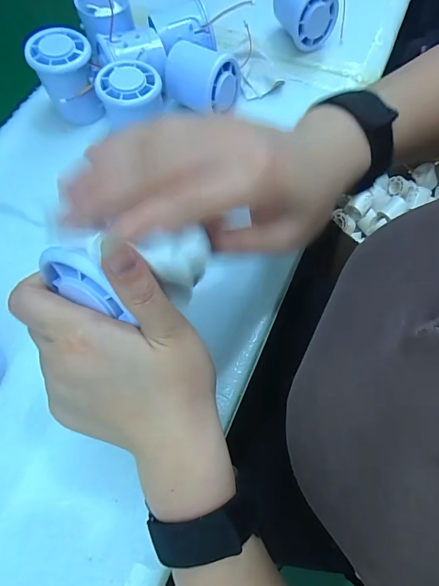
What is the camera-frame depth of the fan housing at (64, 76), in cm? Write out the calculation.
Edge pixels: (42, 29), (98, 120)
True size across the line of sight ≈ 10.4 cm
Apparent size = sqrt((98 - 42)^2 + (120 - 29)^2) = 107 px
Focal length ≈ 340 px
Distance from the camera = focal length * true size / apparent size = 340 * 10.4 / 107 = 33.0 cm
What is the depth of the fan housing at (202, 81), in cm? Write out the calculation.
Edge pixels: (164, 76), (240, 76)
True size across the line of sight ≈ 7.6 cm
Apparent size = 240 - 164 = 76 px
Distance from the camera = focal length * true size / apparent size = 340 * 7.6 / 76 = 34.0 cm
